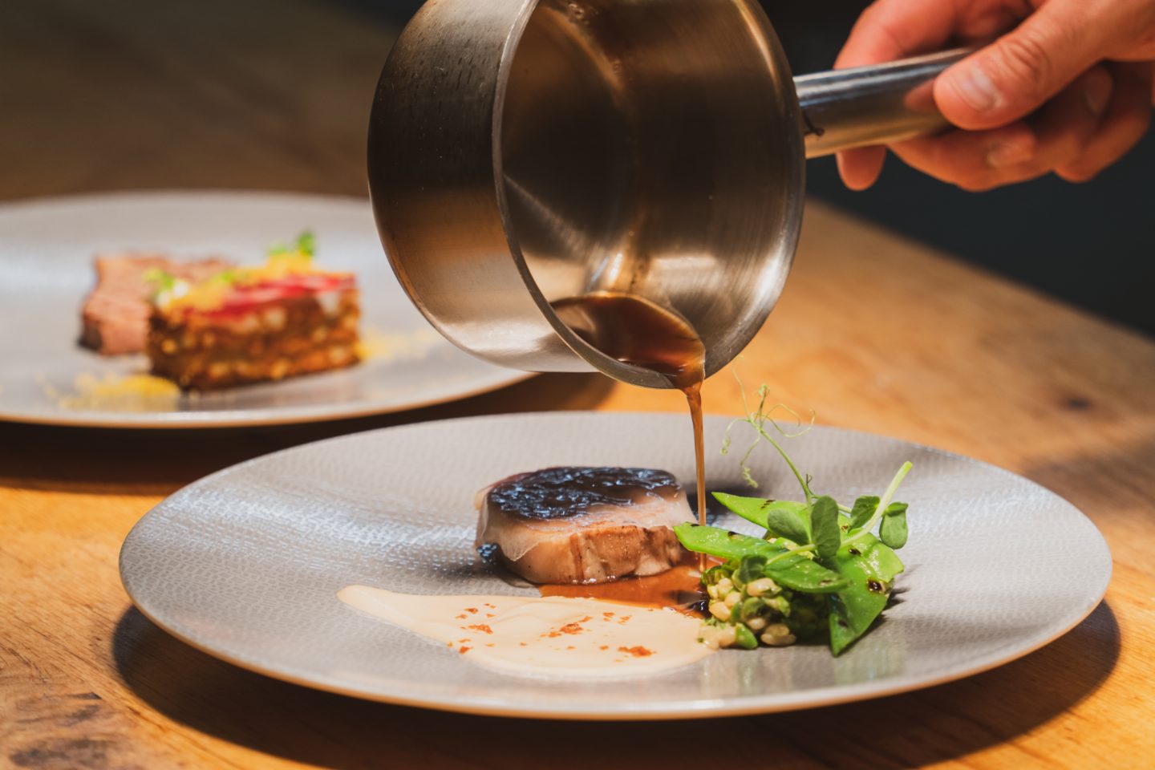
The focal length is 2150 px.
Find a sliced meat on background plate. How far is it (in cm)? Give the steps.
Pixel: (131, 298)
Edge pixels: (80, 339), (216, 257)
Apparent size = √((216 − 80)² + (339 − 257)²) = 159 px
Actual size ≈ 6.1 cm
Depth = focal length × actual size / apparent size = 2150 × 6.1 / 159 = 82.5 cm
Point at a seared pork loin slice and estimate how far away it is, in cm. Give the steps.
Pixel: (583, 522)
Edge pixels: (477, 524), (692, 517)
Apparent size = √((692 − 477)² + (524 − 517)²) = 215 px
Actual size ≈ 6.3 cm
Depth = focal length × actual size / apparent size = 2150 × 6.3 / 215 = 63.0 cm
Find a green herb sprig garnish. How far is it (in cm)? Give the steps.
Pixel: (800, 559)
Edge pixels: (707, 589), (905, 522)
Apparent size = √((905 − 707)² + (589 − 522)²) = 209 px
Actual size ≈ 5.6 cm
Depth = focal length × actual size / apparent size = 2150 × 5.6 / 209 = 57.6 cm
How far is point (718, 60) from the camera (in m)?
0.642
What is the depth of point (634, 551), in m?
0.627
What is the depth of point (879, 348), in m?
0.839
